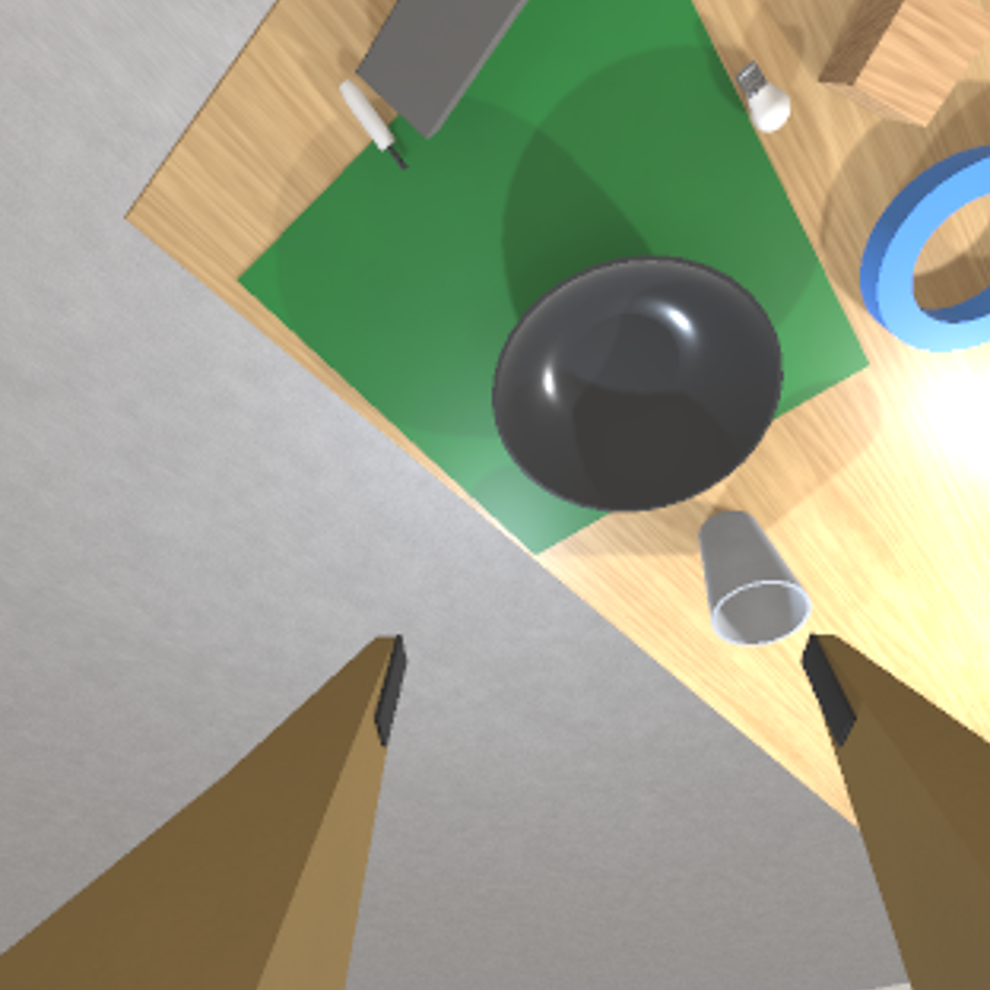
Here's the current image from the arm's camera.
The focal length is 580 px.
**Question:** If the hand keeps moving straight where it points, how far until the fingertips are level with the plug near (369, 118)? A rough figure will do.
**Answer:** 29 cm.

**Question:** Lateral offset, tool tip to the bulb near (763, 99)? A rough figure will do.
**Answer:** Right: 10 cm.

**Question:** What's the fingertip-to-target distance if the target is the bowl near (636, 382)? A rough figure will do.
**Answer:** 32 cm.

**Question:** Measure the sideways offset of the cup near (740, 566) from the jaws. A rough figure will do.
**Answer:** Right: 13 cm.

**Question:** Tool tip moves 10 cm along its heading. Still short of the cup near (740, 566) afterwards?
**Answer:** Yes.

